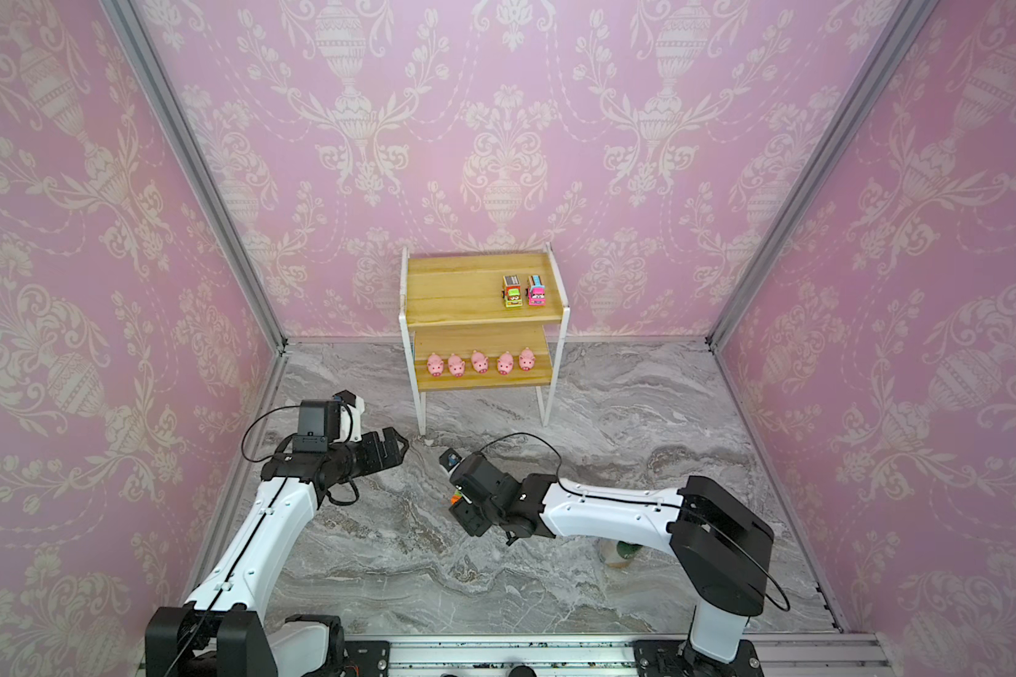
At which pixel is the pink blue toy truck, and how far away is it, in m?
(535, 293), 0.810 m
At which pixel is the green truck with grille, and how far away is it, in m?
(511, 291), 0.810 m
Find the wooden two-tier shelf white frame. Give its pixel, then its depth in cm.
(478, 318), 81.2 cm
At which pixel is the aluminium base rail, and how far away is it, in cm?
(321, 666), 64.1 cm
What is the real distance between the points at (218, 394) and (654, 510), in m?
0.910
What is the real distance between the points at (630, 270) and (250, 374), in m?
0.978
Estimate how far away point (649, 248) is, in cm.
105.5
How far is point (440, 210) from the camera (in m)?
0.987
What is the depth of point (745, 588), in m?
0.454
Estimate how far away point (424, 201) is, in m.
0.971
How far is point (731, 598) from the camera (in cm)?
47.8
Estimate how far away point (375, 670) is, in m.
0.749
